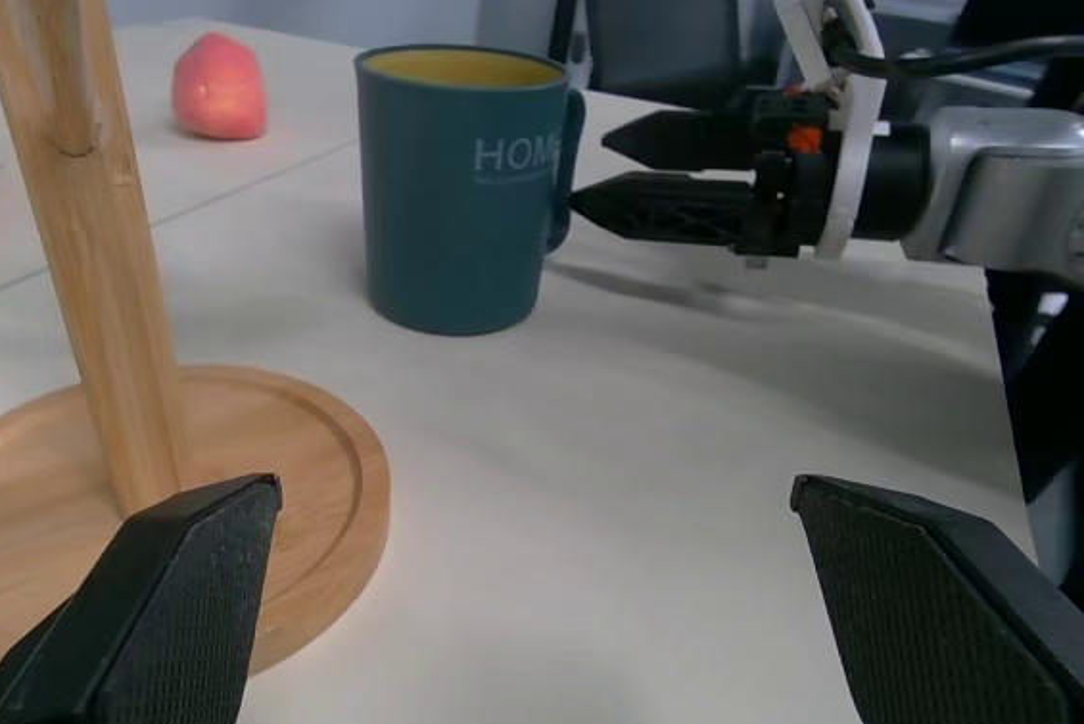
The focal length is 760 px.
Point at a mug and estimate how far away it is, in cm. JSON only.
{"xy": [461, 187], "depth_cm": 27.7}
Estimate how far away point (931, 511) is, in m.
0.080
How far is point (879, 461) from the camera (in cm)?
27.3
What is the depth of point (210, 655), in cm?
7.8
